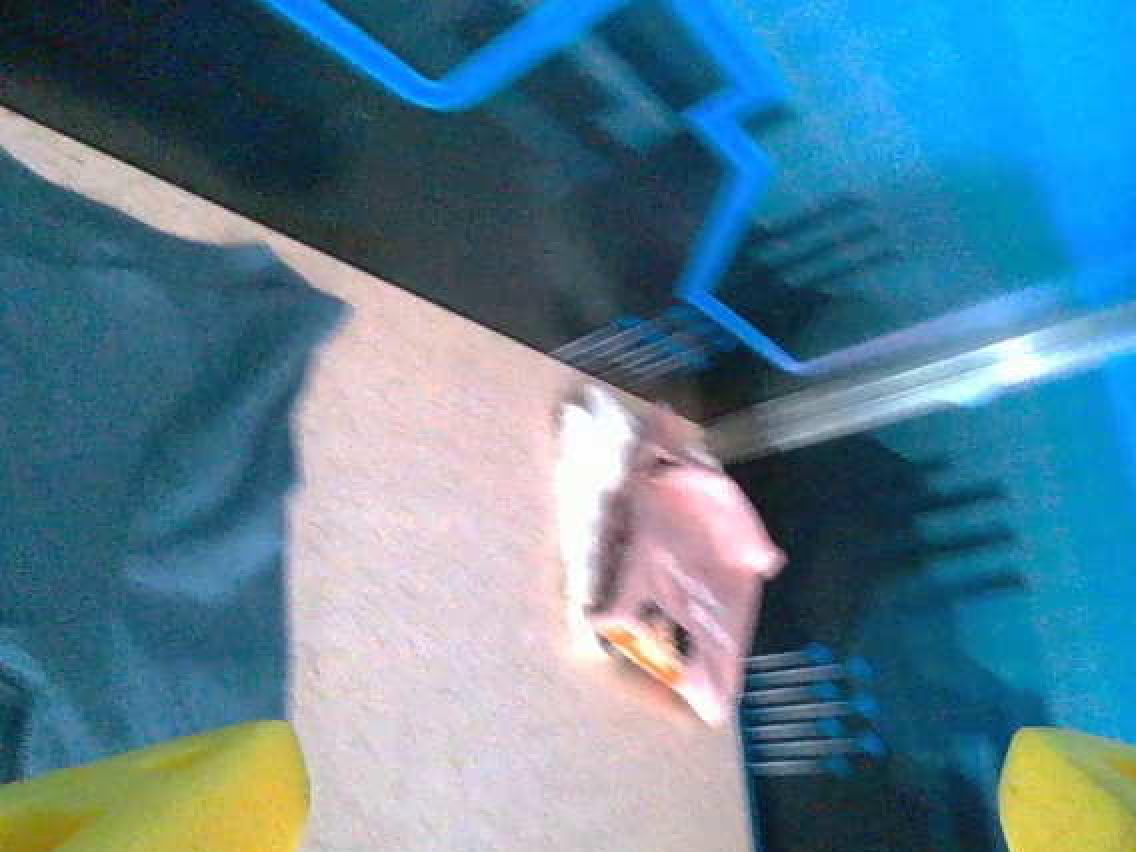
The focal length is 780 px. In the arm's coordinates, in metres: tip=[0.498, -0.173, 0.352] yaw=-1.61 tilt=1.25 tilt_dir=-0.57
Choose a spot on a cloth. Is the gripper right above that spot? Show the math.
Cloth: at (157, 349)
Spot straight below the gripper: left of the picture
Offset right in the picture ≈ 0.042 m
Offset up in the picture ≈ 0.225 m
Picture right, in the arm's axes = (cos(yaw), sin(yaw)) = (cos(-1.61), sin(-1.61)) = (-0.039, -0.999)
Picture up, in the arm's axes = (-sin(yaw), cos(yaw)) = (0.999, -0.039)
Move = offset right · picture right + offset up · picture up = 0.042 · (-0.039, -0.999) + 0.225 · (0.999, -0.039) = (0.223, -0.051) m
Target = tip + move = (0.498, -0.173) + (0.223, -0.051) = (0.721, -0.224) m
Length of the move = √(0.223² + (-0.051)²) = 0.229 m
Lined up (within 0.02 m)? 0.229 ≥ 0.02, so no
